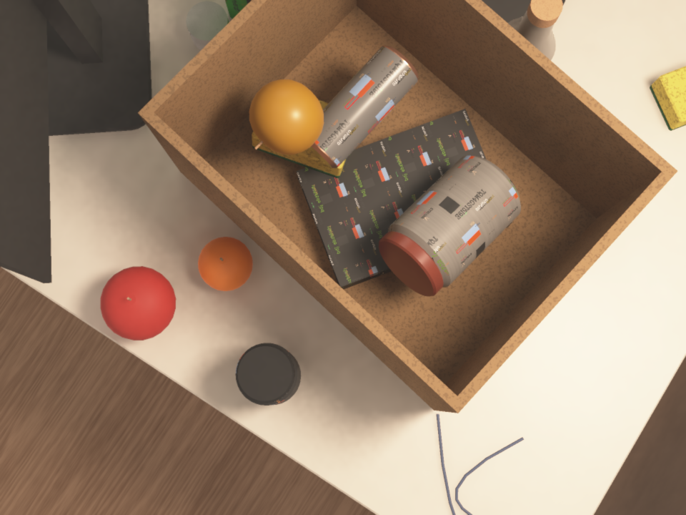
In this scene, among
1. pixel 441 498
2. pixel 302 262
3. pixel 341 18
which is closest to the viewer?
pixel 302 262

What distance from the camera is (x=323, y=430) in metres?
1.008

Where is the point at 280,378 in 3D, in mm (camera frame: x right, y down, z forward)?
(-64, 123, 919)

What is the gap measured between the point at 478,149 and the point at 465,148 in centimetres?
1.5

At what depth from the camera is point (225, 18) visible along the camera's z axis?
1043mm

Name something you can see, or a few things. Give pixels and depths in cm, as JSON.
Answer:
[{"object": "cylinder", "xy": [206, 22], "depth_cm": 104.2}]

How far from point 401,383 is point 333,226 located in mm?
192

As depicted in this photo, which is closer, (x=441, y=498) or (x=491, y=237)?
(x=491, y=237)

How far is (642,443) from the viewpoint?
1.278 meters

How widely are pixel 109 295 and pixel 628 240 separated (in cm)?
58.6

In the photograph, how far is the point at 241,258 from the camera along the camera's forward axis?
3.240 ft

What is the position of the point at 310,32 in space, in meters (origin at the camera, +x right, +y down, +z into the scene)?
(-0.037, -0.254, 1.021)

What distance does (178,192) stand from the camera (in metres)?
1.050

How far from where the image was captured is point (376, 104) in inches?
36.81

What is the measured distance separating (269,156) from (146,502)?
2.683 ft

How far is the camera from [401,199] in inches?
39.86

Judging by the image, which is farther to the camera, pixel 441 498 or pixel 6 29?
pixel 441 498

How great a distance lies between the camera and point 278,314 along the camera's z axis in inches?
40.48
